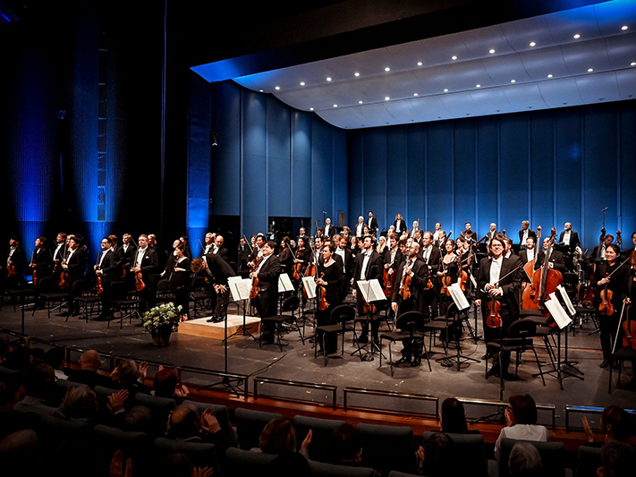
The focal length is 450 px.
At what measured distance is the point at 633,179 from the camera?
52.3 ft

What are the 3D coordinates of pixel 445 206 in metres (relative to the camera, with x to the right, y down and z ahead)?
(5.63, -1.42, 19.65)

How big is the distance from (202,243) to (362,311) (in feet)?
25.0

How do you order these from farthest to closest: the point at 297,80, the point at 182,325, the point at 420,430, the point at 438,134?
the point at 438,134, the point at 297,80, the point at 182,325, the point at 420,430

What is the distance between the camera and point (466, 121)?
19.2m

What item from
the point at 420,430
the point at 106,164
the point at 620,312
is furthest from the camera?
the point at 106,164

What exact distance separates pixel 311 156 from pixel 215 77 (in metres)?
6.32

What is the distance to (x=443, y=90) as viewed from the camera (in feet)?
51.9

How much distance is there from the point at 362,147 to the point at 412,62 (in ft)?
26.2

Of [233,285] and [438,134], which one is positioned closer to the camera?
[233,285]

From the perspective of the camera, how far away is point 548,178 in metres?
17.6

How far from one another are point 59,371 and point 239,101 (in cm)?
1243

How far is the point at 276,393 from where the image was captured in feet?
17.0

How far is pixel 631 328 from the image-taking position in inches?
207

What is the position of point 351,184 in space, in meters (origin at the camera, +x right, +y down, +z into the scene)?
(1.65, -2.59, 21.71)

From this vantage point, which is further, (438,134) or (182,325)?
(438,134)

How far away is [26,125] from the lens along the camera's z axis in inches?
502

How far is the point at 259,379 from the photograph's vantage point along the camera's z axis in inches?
181

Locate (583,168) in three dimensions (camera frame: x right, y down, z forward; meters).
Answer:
(10.14, -2.66, 16.88)

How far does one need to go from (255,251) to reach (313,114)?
36.1ft

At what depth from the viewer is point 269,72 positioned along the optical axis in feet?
48.8

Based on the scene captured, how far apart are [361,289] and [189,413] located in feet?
12.2

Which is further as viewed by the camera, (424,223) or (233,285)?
(424,223)
